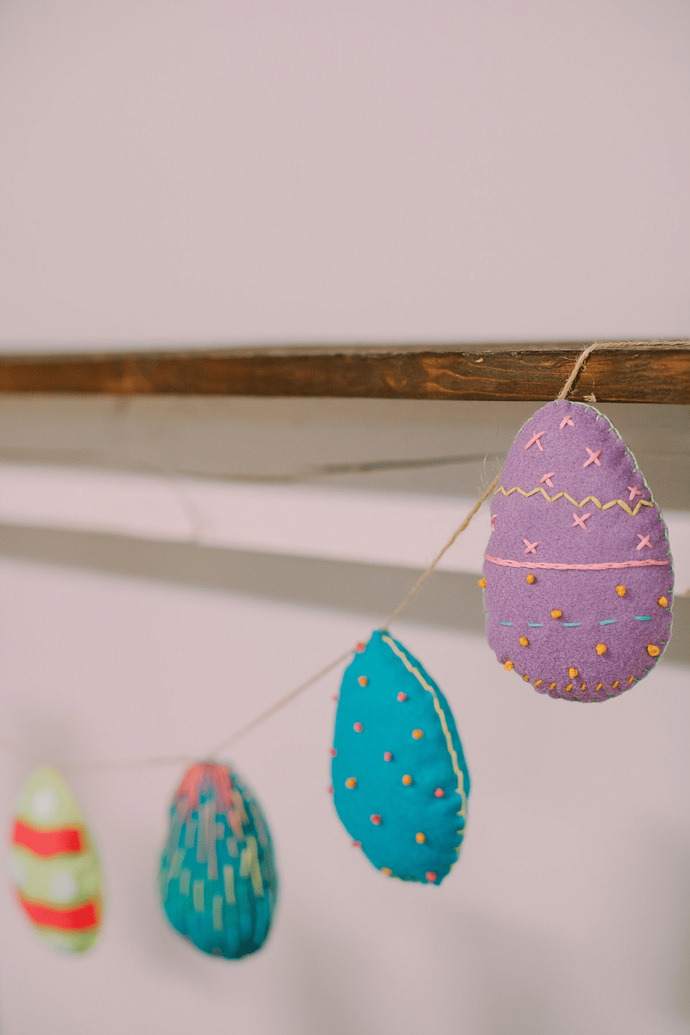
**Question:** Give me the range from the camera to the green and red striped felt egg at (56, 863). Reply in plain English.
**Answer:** I'd estimate 53.7 cm.

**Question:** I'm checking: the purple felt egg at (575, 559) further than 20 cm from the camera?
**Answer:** yes

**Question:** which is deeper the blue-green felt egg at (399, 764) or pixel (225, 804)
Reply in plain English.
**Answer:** The more distant is pixel (225, 804).

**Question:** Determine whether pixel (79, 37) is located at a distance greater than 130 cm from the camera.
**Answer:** no

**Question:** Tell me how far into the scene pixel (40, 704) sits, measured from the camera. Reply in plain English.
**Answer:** Pixel (40, 704) sits about 69.9 cm away.

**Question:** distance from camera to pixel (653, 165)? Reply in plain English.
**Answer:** 44.7 cm.

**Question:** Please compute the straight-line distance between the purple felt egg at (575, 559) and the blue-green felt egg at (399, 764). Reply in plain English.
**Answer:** It's about 11.0 cm.

